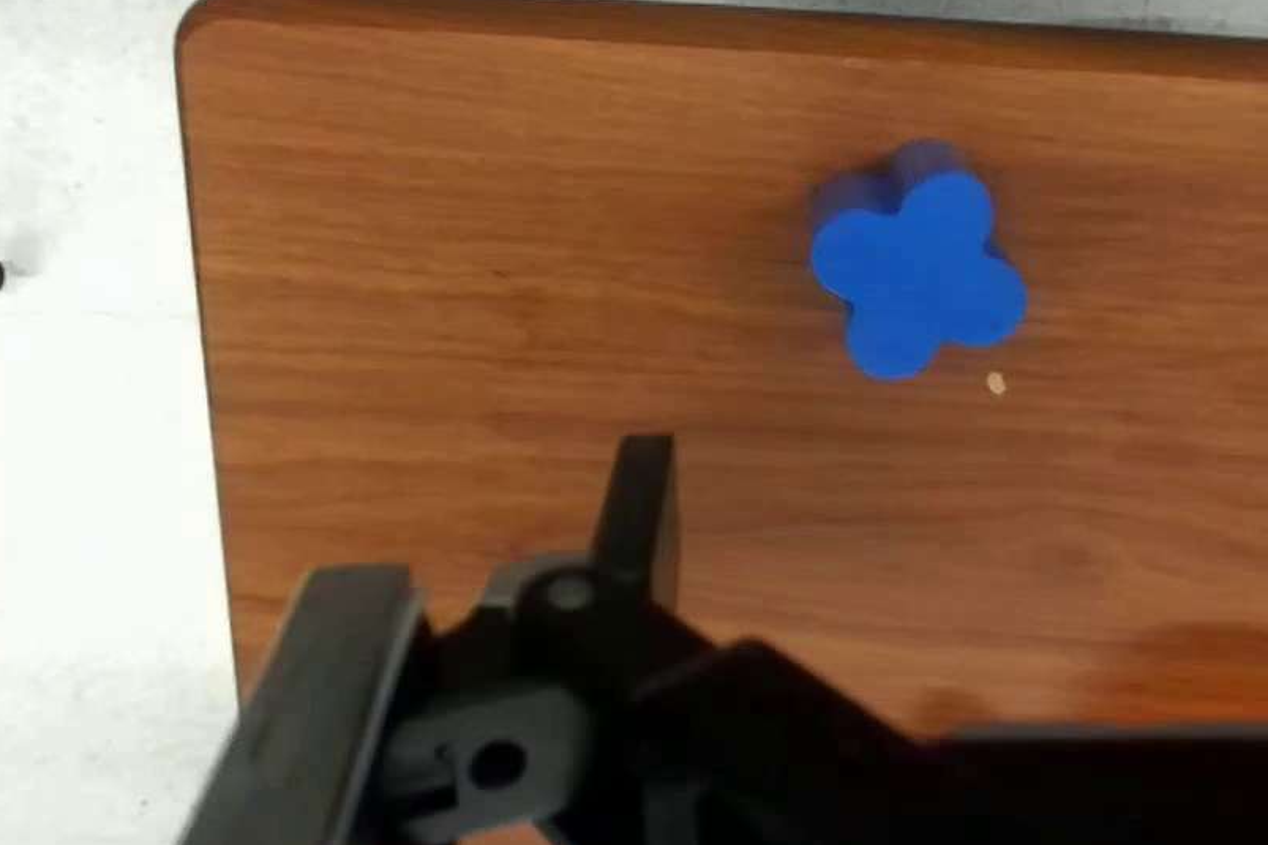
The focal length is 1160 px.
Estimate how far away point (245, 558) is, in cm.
29.8
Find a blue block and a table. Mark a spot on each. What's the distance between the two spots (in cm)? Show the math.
Blue block: pixel (919, 274), depth ≈ 22.5 cm
Table: pixel (490, 251), depth ≈ 26.7 cm
Offset in the image plane ≈ 9.5 cm
Depth offset = 26.7 - 22.5 = 4.2 cm
Straight-line distance = √(offset in the image plane² + depth offset²) = √(9.5² + 4.2²) = 10.4 cm
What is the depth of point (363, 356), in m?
0.278
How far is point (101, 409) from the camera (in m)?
1.131
